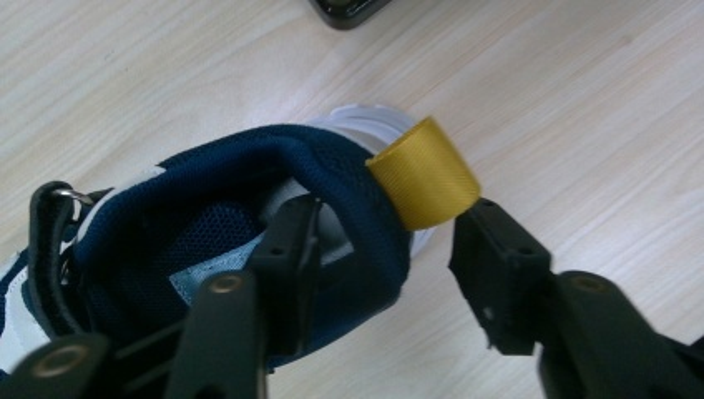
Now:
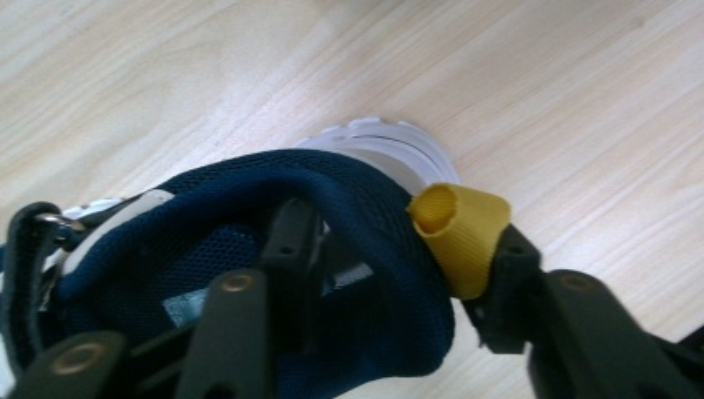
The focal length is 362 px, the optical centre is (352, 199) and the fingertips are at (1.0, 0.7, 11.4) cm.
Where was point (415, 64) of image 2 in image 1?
[418, 86]
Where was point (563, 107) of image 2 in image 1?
[560, 120]
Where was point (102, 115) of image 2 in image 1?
[138, 143]
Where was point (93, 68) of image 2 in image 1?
[131, 103]
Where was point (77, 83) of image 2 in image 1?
[117, 117]
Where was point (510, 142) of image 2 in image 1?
[511, 155]
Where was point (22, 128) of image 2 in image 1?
[71, 158]
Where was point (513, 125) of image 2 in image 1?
[513, 139]
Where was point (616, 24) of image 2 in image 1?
[606, 42]
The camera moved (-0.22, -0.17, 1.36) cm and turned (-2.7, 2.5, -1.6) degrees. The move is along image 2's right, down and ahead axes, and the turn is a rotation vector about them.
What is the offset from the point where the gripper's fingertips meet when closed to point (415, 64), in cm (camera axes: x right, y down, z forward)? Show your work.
Same point in image 1: (418, 86)
Lens distortion: small
With the camera's turn undone = (418, 86) rotated by (2.7, -2.5, 1.6) degrees = (406, 70)
Disparity in x = 406 - 415 = -9 px, too small to triangulate
Depth by eye: about 16.9 cm
Right of the camera = (x - centre x) * depth / focal length = (415 - 352) * 16.9 / 362 = 2.9 cm
Down from the camera = (y - centre y) * depth / focal length = (64 - 199) * 16.9 / 362 = -6.3 cm
Offset = (right, down, depth) - fingertips = (2.9, -6.3, 16.9) - (1.0, 0.7, 11.4) = (1.9, -7.0, 5.5) cm
Between the fingers? no
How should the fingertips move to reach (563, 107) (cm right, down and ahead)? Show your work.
Same point in image 1: (560, 120)
Lens distortion: small
With the camera's turn undone = (560, 120) rotated by (2.7, -2.5, 1.6) degrees = (544, 110)
Disparity in x = 544 - 563 = -19 px
Pixels from centre = 544 - 352 = 192 px
Depth = (focal length * move right - pixels from centre * move ahead) / disparity = (362 * (-0.22) - 192 * 1.36) / (-19) = (-79.64 - 261.12) / (-19) = -340.76 / (-19) = 17.9 cm
Right of the camera = (x - centre x) * depth / focal length = (563 - 352) * 17.9 / 362 = 10.4 cm
Down from the camera = (y - centre y) * depth / focal length = (107 - 199) * 17.9 / 362 = -4.5 cm
Offset = (right, down, depth) - fingertips = (10.4, -4.5, 17.9) - (1.0, 0.7, 11.4) = (9.4, -5.2, 6.5) cm
Between the fingers? no
